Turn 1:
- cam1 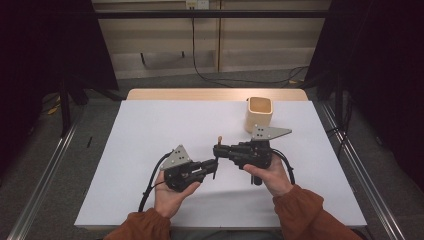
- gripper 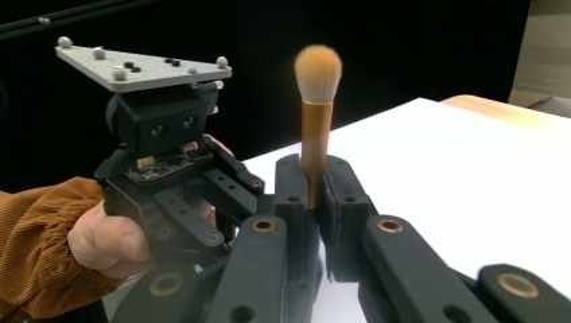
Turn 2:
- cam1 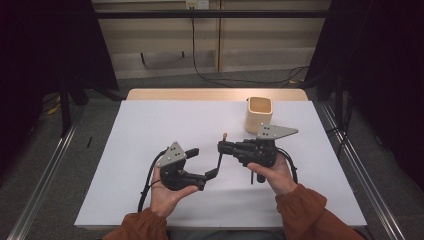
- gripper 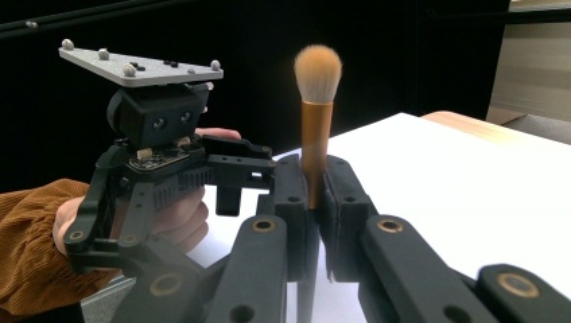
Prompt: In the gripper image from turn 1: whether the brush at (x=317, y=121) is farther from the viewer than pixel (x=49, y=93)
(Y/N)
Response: N.

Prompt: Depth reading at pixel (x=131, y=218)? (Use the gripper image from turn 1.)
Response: 15.0 centimetres.

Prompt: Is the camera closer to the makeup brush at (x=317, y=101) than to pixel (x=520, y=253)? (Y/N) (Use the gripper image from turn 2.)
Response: Y.

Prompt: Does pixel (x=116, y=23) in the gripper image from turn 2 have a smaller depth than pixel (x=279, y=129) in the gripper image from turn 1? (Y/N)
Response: Y.

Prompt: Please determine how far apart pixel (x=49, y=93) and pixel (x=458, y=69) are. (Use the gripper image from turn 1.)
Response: 153.7 centimetres.

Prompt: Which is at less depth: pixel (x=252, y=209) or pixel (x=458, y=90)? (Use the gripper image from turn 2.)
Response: Pixel (x=252, y=209).

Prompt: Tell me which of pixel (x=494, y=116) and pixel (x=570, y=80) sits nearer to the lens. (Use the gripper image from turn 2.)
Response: Pixel (x=570, y=80).

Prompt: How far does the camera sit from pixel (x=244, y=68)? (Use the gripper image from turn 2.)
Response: 103.7 centimetres.

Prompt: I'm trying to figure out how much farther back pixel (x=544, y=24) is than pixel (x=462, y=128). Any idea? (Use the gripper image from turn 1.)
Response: 80.5 centimetres.

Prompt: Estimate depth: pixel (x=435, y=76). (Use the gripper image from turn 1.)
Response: 138.5 centimetres.

